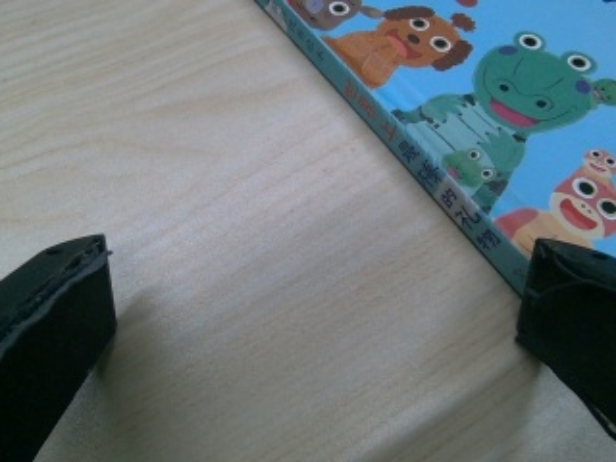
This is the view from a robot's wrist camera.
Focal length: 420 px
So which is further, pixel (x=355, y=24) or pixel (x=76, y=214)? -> Pixel (x=355, y=24).
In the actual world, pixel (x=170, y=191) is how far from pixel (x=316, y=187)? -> Around 4.1 cm.
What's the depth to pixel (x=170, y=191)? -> Around 11.4 cm.
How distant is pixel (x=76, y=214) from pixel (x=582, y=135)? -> Around 13.9 cm.
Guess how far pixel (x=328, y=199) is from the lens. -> Around 11.5 cm.
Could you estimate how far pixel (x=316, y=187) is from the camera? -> Around 11.7 cm.
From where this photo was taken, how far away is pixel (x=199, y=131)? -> Around 12.3 cm.
